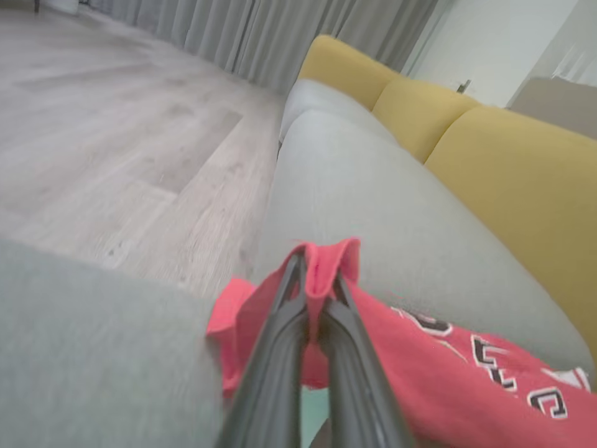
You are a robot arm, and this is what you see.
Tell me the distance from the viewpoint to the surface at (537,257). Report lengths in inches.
27.2 in
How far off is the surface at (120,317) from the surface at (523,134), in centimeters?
112.4 cm
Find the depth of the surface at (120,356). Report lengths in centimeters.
14.4 cm
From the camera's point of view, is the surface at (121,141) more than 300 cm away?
no
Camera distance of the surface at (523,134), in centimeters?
90.0 cm
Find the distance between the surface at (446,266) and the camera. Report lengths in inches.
17.6 in
